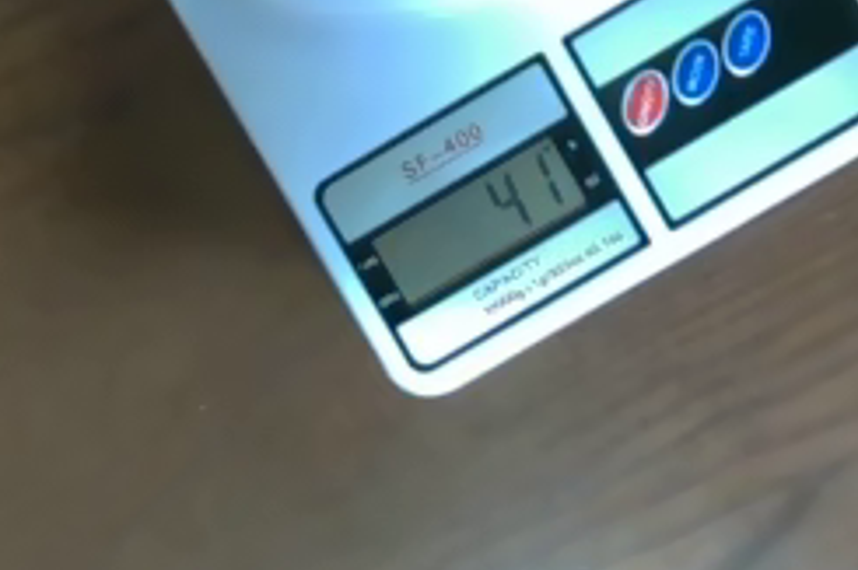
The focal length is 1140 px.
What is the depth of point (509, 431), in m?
0.300
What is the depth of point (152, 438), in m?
0.310
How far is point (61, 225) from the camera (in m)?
0.315
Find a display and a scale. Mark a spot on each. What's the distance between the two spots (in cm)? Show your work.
Display: at (516, 201), depth ~ 28.5 cm
Scale: at (534, 12), depth ~ 28.1 cm
Offset across the image ~ 4.7 cm
Depth offset = 28.5 - 28.1 = 0.4 cm
Distance = sqrt(offset across the image**2 + depth offset**2) = sqrt(4.7**2 + 0.4**2) = 4.7 cm
